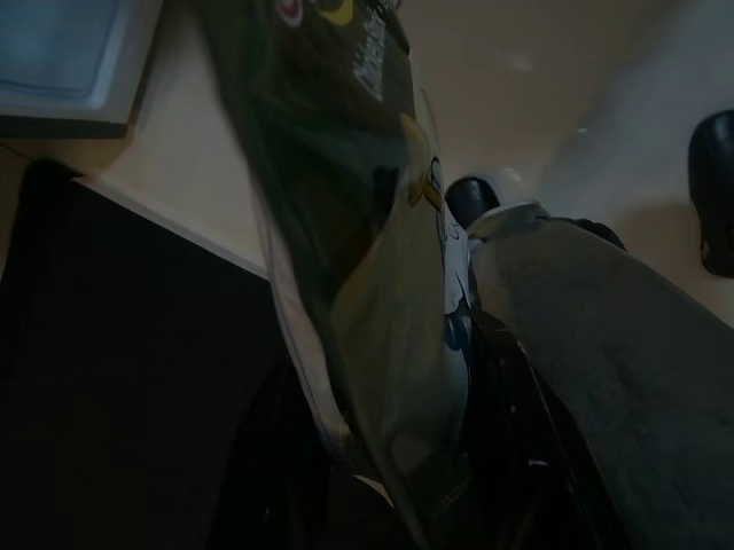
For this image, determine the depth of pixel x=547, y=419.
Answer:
7.2 centimeters
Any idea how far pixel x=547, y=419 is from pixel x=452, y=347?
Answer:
2.0 centimeters
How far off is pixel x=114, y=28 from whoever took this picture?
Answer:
48.3 centimeters
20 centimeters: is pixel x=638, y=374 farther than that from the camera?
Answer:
no
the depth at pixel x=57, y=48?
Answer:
44.5 centimeters
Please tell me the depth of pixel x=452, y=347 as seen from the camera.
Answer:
8.5 centimeters
